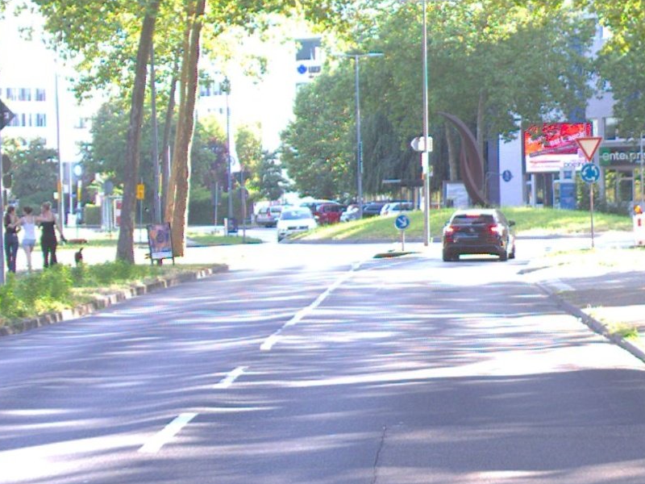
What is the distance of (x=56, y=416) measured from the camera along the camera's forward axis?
20.2 meters

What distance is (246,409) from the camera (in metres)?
20.5

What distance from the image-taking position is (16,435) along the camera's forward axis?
60.9ft

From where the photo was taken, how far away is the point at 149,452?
55.0 ft

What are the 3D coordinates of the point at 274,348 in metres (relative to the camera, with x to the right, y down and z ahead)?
(-0.51, 1.11, 29.26)

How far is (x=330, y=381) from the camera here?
23876 millimetres

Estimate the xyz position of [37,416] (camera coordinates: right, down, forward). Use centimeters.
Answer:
(-208, 127, 2038)

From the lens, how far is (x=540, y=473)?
15775 mm

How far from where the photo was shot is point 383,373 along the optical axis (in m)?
25.0

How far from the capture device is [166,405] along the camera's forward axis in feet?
68.5

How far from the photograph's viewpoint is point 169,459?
16.2 meters

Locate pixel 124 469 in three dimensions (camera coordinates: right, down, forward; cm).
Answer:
(-112, 129, 1576)
